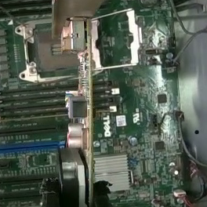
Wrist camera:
[request] Distance of the card near 79,175 from the lens? A rough figure will do. Say it as you would aloud.
[reply] Fourteen centimetres.
[request] distance from camera to the motherboard near 12,64? A rough figure will do. Say it as you would aloud.
[reply] Thirty-seven centimetres.
[request] What's the camera depth reading for the Dell logo near 107,127? A rough figure will do. Say it as you would aloud.
[reply] Thirty-nine centimetres.
[request] Does point 181,133 lie beyond 22 centimetres of the camera? Answer yes or no.
[reply] Yes.
[request] How far is point 48,101 located from the card near 79,175? A rough figure will do. Say it as you would aloud.
[reply] Twenty-four centimetres.
[request] Estimate depth: point 20,151. A rough figure will do. Say it as you would aloud.
[reply] Thirty-seven centimetres.
[request] Tell me how far it is between the motherboard near 12,64 and the Dell logo near 107,127. A rough figure will do. Say it as you would aloud.
[reply] Fourteen centimetres.
[request] Is point 180,190 in excess of 60 centimetres from the lens? Answer yes or no.
[reply] No.
